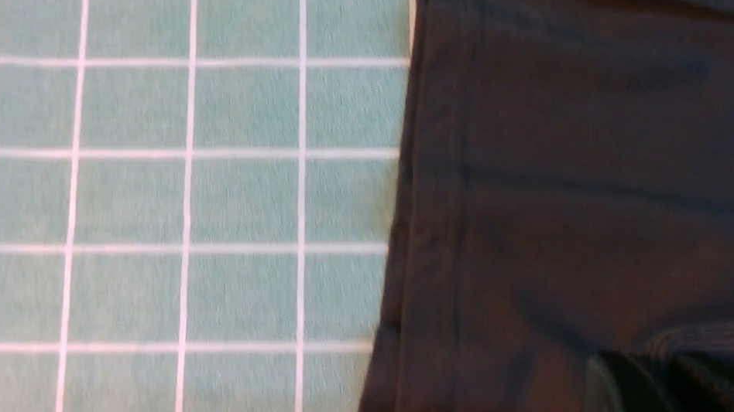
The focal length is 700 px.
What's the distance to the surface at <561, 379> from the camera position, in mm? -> 265 millimeters.
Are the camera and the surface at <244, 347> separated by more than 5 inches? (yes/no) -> Yes.
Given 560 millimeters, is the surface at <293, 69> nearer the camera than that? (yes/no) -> Yes.
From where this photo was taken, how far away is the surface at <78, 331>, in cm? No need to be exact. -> 29 centimeters.
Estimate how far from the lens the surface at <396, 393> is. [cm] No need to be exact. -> 27 centimeters.
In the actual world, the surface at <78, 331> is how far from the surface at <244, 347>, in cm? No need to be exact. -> 7 centimeters.
